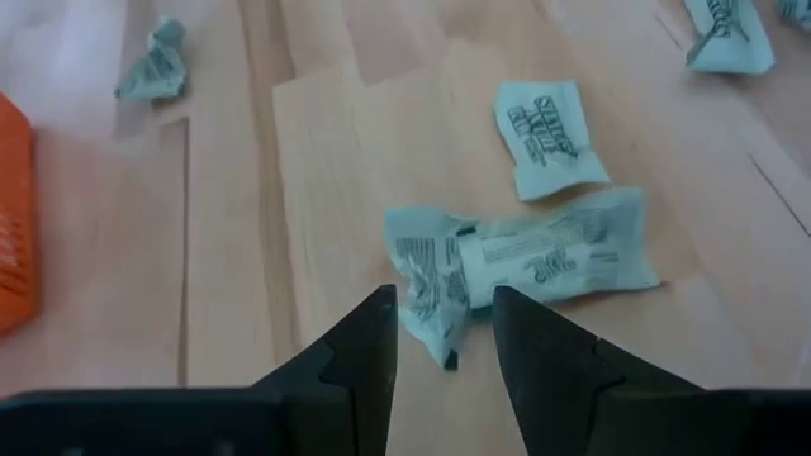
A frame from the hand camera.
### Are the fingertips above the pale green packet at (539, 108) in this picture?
No.

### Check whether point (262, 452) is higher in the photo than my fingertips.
No.

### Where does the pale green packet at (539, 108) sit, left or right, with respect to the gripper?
Right.

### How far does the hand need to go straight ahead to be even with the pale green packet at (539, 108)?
6.7 centimeters.

